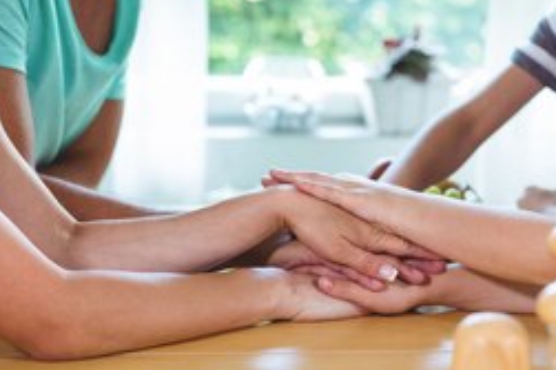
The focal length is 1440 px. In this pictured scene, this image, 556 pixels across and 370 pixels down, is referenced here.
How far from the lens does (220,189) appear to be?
10.4 feet

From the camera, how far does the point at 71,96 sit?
7.46 feet

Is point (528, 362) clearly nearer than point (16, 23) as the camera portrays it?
Yes

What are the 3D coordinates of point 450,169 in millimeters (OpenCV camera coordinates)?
(277, -25, 2299)

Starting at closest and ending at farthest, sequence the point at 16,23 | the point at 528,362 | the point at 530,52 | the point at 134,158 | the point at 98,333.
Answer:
the point at 528,362, the point at 98,333, the point at 16,23, the point at 530,52, the point at 134,158

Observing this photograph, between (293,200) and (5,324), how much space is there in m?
0.46

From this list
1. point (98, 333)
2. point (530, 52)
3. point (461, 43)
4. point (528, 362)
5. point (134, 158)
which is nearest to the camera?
point (528, 362)

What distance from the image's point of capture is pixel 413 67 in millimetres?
3080

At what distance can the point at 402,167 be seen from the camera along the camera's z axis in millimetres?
2292

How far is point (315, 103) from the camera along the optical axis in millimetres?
3263

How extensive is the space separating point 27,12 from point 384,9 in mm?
1464

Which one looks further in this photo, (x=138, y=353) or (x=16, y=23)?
(x=16, y=23)

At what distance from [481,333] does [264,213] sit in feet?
2.32

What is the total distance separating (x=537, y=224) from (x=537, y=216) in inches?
1.4

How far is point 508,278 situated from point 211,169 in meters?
1.67

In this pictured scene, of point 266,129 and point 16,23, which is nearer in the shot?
point 16,23

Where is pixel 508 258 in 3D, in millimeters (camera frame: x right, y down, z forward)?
(247, 79, 1538)

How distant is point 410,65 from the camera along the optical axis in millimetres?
3080

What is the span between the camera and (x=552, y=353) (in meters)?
0.93

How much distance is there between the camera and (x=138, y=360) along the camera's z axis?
1.37 metres

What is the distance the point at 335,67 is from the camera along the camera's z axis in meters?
3.46

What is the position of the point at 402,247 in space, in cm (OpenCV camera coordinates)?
(14, 7, 160)

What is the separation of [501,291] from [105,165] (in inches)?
42.0
